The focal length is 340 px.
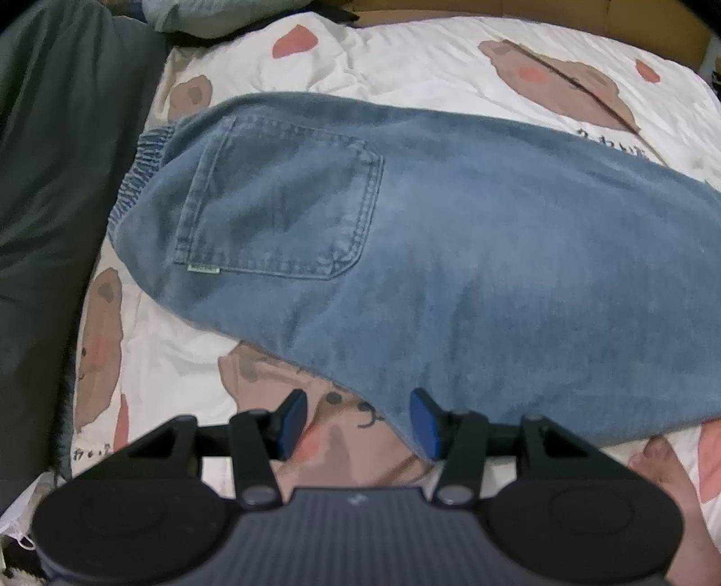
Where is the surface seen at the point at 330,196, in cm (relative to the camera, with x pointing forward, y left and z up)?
(26.1, 2.6, 9.6)

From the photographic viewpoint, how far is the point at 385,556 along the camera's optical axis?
0.143 feet

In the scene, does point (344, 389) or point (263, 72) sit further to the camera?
point (263, 72)

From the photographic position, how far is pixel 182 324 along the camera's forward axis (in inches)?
10.47

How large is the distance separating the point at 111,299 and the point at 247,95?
10.65 inches

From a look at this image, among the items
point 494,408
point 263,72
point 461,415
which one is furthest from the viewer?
point 263,72

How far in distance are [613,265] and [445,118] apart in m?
0.188

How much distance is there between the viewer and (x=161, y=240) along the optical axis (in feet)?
0.800

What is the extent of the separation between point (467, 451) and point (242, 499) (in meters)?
0.054

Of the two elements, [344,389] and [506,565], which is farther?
[344,389]

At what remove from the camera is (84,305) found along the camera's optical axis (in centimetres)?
33.4

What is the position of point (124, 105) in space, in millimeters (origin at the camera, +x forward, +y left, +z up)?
(333, 359, 315)

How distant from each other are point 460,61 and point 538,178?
0.206 metres

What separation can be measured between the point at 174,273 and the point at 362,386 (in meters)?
0.183

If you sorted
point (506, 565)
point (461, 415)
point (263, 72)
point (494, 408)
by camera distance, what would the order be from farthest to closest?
point (263, 72)
point (494, 408)
point (461, 415)
point (506, 565)

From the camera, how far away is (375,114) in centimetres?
26.4

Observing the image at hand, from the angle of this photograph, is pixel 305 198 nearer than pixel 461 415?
No

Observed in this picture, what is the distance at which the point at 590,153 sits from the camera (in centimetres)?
22.6

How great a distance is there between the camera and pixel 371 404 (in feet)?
0.713

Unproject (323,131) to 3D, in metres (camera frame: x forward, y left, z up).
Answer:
(0.263, 0.035, 0.161)

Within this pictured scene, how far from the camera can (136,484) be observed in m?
0.052

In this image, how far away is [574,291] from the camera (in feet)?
0.673

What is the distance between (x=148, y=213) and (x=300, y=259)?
0.144 m
